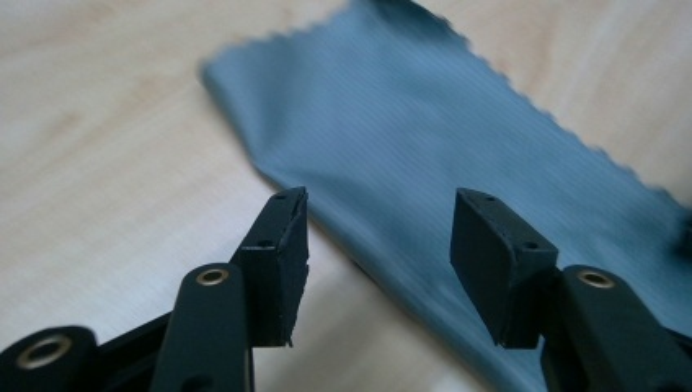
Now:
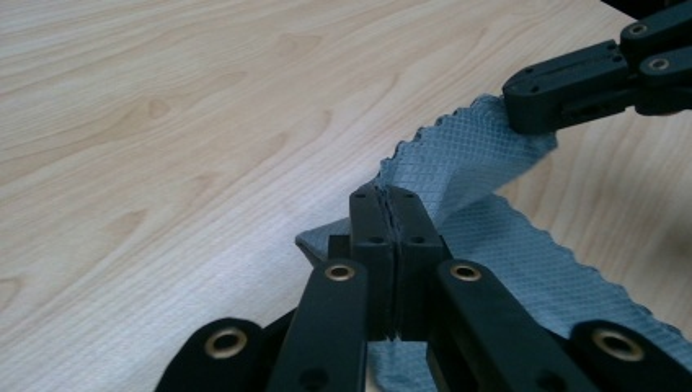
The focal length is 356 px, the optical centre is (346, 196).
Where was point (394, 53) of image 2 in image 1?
out of view
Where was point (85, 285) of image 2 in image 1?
[12, 183]
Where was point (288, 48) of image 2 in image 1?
out of view
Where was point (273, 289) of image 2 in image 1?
[209, 187]
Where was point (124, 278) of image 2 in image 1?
[53, 177]
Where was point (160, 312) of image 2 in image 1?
[88, 209]
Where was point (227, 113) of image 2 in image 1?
[176, 16]
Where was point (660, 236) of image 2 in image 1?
[676, 132]
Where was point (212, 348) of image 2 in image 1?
on the gripper
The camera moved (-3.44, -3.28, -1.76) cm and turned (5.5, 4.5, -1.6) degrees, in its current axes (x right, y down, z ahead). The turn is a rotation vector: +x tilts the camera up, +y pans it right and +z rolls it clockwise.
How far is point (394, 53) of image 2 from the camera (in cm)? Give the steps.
Same point in image 1: out of view, so can't triangulate
Depth ≈ 26.4 cm
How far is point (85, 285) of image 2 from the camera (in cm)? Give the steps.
Same point in image 1: (12, 183)
Lens distortion: small
Corrected for the turn = (12, 183) rotated by (-5.5, -4.5, 1.6) degrees = (-45, 207)
Parallax in x = -45 − 85 = -130 px
Pixels from centre = -45 − 346 = -391 px
Depth = (focal length × move right − pixels from centre × move ahead) ÷ parallax = (356 × (-3.44) − (-391) × (-1.76)) ÷ (-130) = (-1224.64 − 688.16) ÷ (-130) = -1912.8 ÷ (-130) = 14.7 cm
